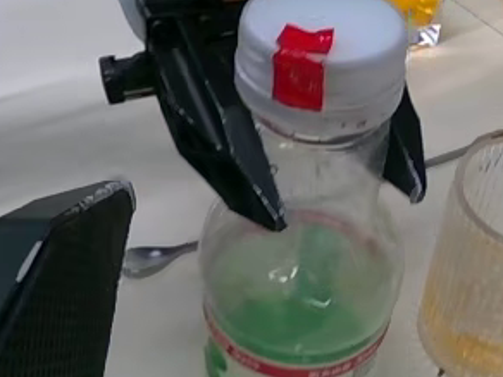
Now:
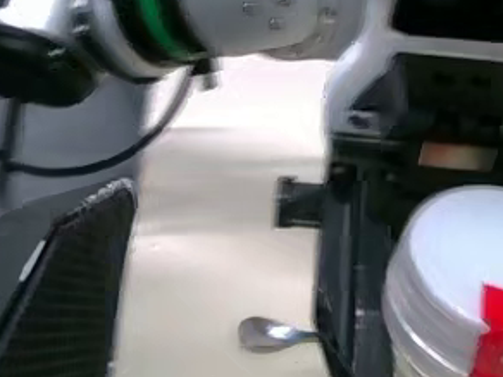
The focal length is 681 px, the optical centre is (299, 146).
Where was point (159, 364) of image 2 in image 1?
hidden
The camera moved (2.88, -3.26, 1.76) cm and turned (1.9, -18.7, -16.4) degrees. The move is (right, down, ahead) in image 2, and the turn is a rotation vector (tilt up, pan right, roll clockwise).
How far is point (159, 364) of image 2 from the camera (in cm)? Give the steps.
Match in image 1: hidden, so can't triangulate
Estimated depth ≈ 30.1 cm
